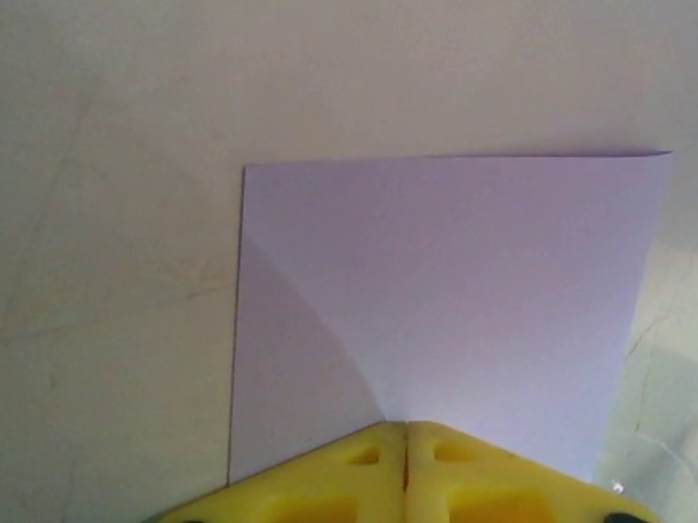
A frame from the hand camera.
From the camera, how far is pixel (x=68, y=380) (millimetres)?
58 mm
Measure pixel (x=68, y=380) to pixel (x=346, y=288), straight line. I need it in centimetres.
3.2 cm
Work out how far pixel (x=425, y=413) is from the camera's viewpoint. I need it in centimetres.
9.7 cm
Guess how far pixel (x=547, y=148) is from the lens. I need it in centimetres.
9.7 cm
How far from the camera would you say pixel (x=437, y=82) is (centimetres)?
7.6 cm
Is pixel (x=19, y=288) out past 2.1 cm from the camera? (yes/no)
yes
